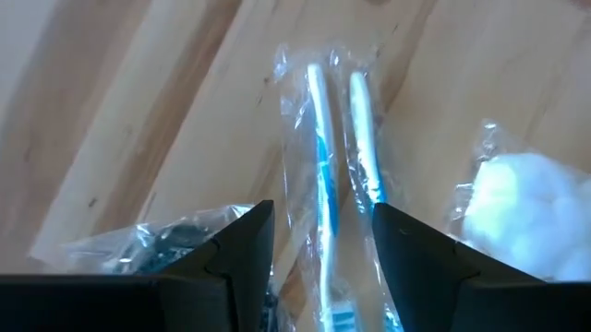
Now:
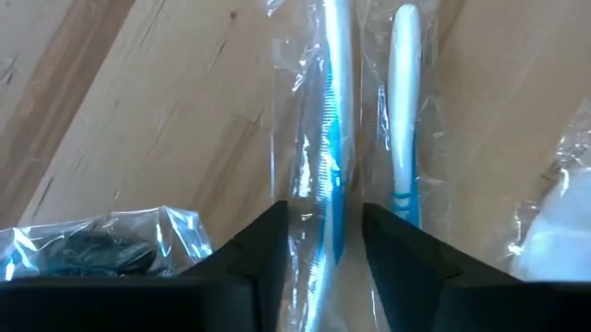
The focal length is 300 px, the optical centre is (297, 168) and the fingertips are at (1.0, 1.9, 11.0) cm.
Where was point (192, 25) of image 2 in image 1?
[238, 89]
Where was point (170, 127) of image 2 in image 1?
[229, 154]
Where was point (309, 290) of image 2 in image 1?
[319, 253]
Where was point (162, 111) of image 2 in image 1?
[224, 143]
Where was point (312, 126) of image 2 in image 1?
[310, 149]
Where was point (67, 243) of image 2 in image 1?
[170, 232]
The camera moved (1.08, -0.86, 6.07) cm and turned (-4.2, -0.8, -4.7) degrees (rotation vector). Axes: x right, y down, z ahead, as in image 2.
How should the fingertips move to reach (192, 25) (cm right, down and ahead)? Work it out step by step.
In image 1: (238, 89)
Lens distortion: small
Corrected for the turn = (238, 89) rotated by (4.2, 0.8, 4.7) degrees = (249, 61)
Parallax in x = 249 − 192 = 57 px
Pixels from centre = 249 − 297 = -48 px
Depth = (focal length × move right − pixels from centre × move ahead) ÷ parallax = (300 × 1.08 − (-48) × 6.07) ÷ 57 = (324 − (-291.36)) ÷ 57 = 615.36 ÷ 57 = 10.8 cm
Right of the camera = (x − centre x) × depth ÷ focal length = (192 − 297) × 10.8 ÷ 300 = -3.8 cm
Down from the camera = (y − centre y) × depth ÷ focal length = (25 − 168) × 10.8 ÷ 300 = -5.1 cm
Offset = (right, down, depth) − fingertips = (-3.8, -5.1, 10.8) − (1.0, 1.9, 11.0) = (-4.8, -7.0, -0.2) cm
Would closing now pinch that exact spot? no
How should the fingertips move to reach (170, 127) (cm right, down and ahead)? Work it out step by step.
In image 1: (229, 154)
Lens distortion: small
Corrected for the turn = (229, 154) rotated by (4.2, 0.8, 4.7) degrees = (235, 127)
Parallax in x = 235 − 170 = 65 px
Pixels from centre = 235 − 297 = -62 px
Depth = (focal length × move right − pixels from centre × move ahead) ÷ parallax = (300 × 1.08 − (-62) × 6.07) ÷ 65 = (324 − (-376.34)) ÷ 65 = 700.34 ÷ 65 = 10.8 cm
Right of the camera = (x − centre x) × depth ÷ focal length = (170 − 297) × 10.8 ÷ 300 = -4.6 cm
Down from the camera = (y − centre y) × depth ÷ focal length = (127 − 168) × 10.8 ÷ 300 = -1.5 cm
Offset = (right, down, depth) − fingertips = (-4.6, -1.5, 10.8) − (1.0, 1.9, 11.0) = (-5.6, -3.4, -0.2) cm
Would closing now pinch that exact spot? no
